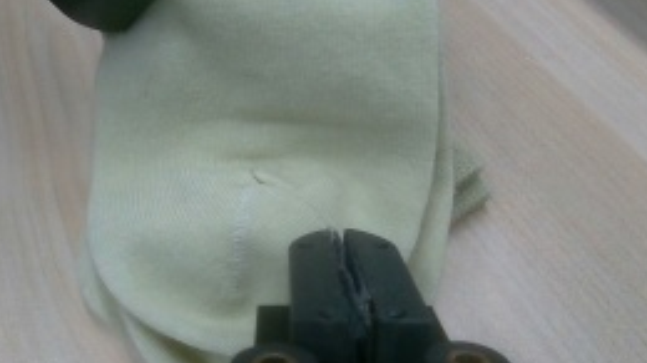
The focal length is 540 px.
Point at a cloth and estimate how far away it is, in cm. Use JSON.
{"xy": [272, 140], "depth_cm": 10.3}
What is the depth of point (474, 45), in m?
0.163
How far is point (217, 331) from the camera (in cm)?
9.7
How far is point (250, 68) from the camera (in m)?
0.099
